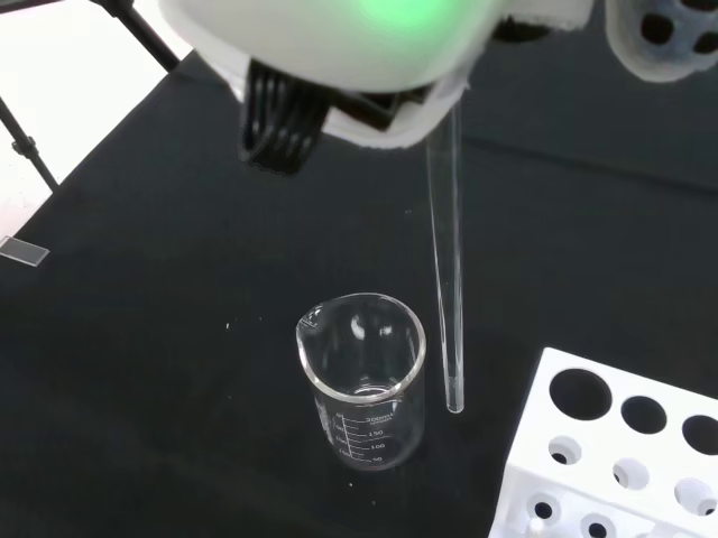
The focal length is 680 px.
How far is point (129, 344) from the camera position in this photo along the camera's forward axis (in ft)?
1.62

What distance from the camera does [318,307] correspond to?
384 millimetres

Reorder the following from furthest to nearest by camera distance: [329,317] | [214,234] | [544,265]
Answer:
1. [214,234]
2. [544,265]
3. [329,317]

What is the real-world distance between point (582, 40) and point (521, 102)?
0.11 meters

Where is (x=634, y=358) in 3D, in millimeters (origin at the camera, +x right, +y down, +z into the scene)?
(178, 58, 451)

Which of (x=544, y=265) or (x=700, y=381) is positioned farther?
(x=544, y=265)

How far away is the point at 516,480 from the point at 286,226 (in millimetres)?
289

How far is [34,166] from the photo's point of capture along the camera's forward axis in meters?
1.17

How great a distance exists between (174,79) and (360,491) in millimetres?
467

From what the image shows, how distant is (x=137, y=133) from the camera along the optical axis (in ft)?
2.10

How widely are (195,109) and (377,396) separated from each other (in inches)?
16.37

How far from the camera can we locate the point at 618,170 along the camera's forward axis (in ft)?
1.83

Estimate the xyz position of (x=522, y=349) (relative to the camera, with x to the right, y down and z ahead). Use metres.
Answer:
(0.108, 0.054, 0.463)

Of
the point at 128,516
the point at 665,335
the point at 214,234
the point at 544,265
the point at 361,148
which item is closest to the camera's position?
the point at 128,516

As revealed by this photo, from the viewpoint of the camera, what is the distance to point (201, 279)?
52.6cm

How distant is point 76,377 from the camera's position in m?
0.48

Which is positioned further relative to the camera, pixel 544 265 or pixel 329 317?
pixel 544 265

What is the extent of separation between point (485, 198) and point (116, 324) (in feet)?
0.98

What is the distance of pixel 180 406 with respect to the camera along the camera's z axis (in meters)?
0.46

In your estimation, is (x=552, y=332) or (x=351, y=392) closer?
(x=351, y=392)

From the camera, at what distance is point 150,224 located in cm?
56.7

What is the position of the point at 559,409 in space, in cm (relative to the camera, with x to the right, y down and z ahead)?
(9.8, 7.0, 34.1)

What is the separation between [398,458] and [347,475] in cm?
3.4
